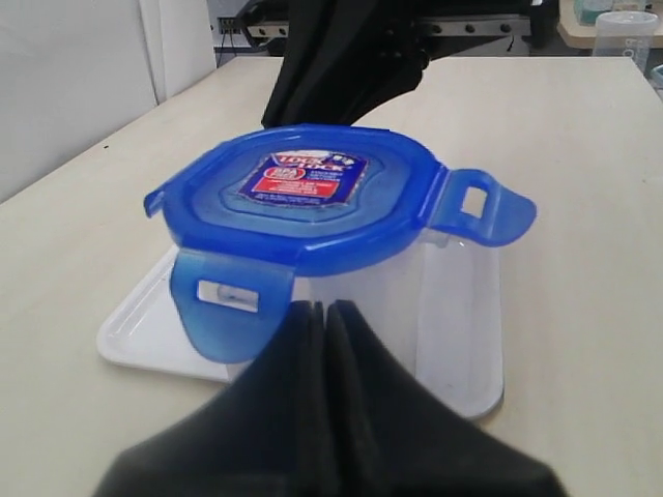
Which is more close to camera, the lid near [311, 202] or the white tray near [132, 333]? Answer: lid
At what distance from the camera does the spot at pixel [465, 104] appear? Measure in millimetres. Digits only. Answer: 690
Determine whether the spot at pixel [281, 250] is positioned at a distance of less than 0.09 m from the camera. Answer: no
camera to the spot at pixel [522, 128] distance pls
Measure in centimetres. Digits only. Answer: 60.5
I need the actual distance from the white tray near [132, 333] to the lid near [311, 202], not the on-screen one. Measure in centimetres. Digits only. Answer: 26.3
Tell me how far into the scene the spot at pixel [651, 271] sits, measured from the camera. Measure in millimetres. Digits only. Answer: 372
